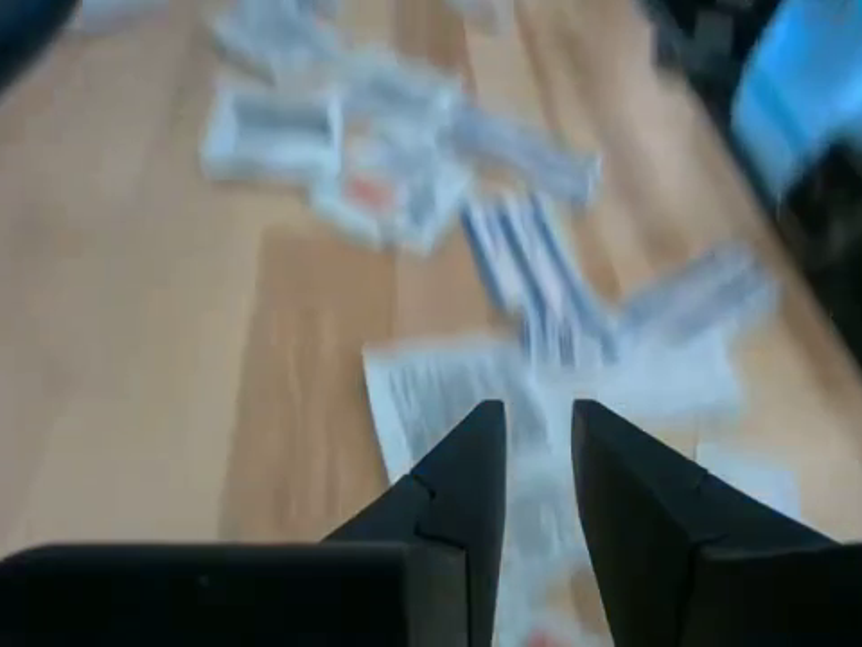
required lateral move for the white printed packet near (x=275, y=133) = left
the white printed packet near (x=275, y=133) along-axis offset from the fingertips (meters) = 0.156
